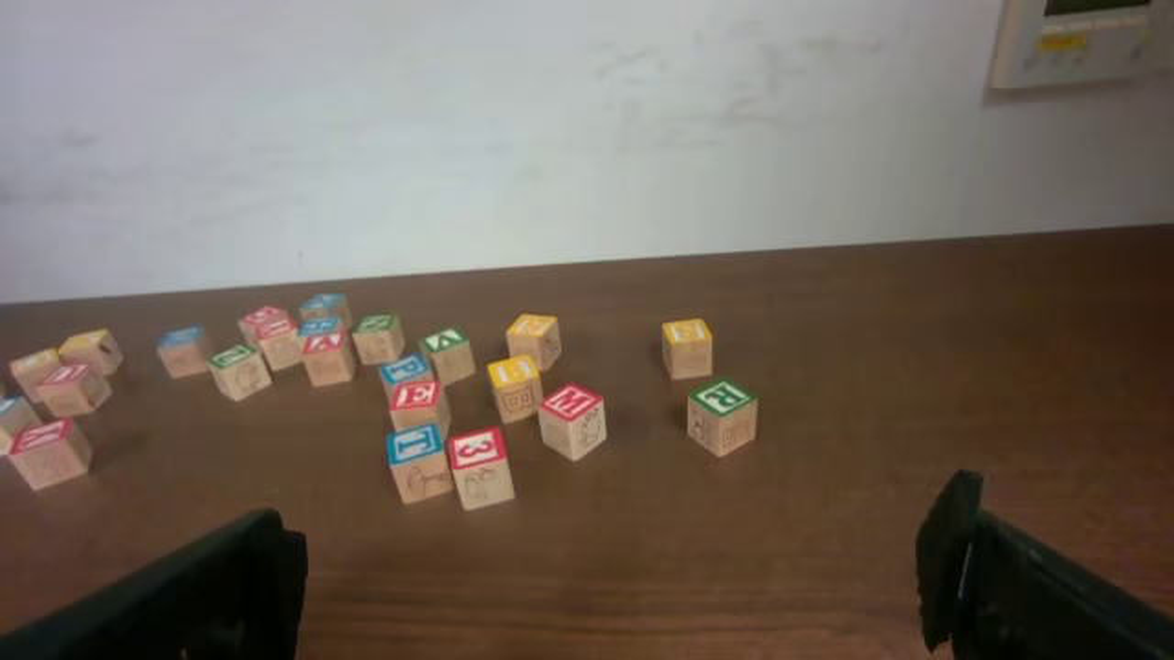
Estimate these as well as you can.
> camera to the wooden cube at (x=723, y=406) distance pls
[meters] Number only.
0.35
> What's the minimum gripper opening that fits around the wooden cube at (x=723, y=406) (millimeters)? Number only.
38
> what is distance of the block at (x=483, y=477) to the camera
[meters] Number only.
0.33
